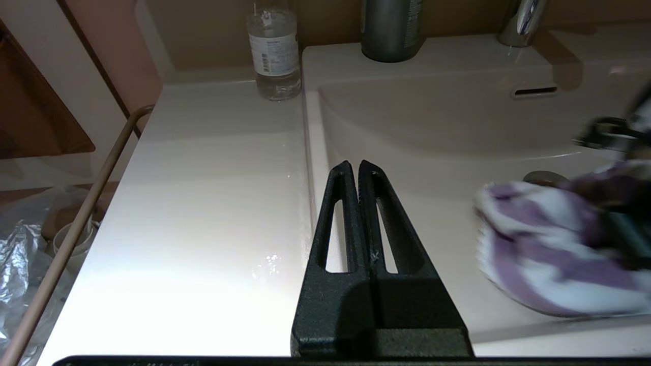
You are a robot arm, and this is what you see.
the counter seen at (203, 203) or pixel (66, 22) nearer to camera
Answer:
The counter seen at (203, 203) is closest.
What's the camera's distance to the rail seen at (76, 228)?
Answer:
The depth is 326 mm.
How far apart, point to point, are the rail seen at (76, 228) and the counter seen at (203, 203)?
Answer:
My estimate is 126 mm.
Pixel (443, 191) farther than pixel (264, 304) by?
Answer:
By about 159 mm.
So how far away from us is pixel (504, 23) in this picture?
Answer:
It's roughly 448 mm from the lens.
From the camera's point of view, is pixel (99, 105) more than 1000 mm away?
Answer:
nope
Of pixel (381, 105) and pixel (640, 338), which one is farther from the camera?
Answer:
It's pixel (381, 105).
